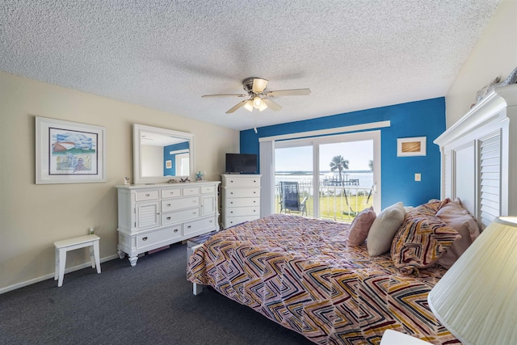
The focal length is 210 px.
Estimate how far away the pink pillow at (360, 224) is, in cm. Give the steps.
Edges: (370, 206), (352, 247)
Actual size ~ 39.6 cm
Size in the image = sqrt((370 - 352)**2 + (247 - 206)**2) = 45 px
Depth = focal length * actual size / size in the image = 210 * 39.6 / 45 = 184.8 cm
